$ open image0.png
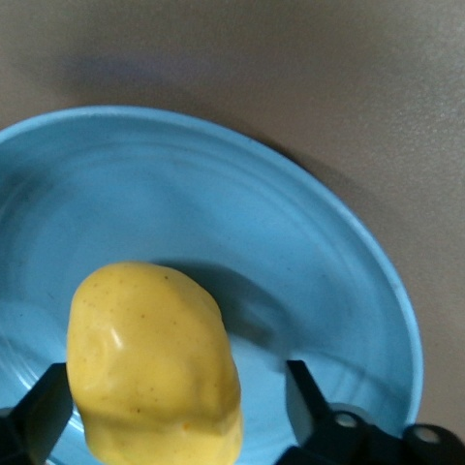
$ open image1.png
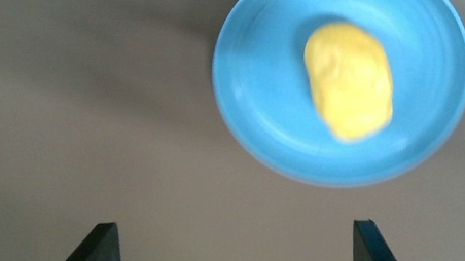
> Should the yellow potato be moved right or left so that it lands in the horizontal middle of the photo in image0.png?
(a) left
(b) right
b
